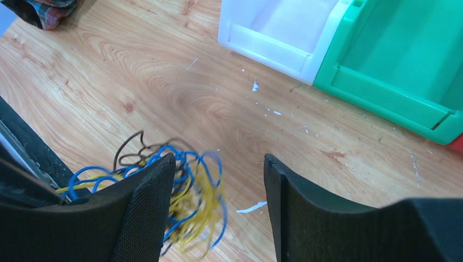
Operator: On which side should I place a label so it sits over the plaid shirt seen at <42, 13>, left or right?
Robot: left
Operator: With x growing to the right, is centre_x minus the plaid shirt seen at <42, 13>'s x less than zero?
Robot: no
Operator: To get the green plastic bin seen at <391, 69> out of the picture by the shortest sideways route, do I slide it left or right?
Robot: right
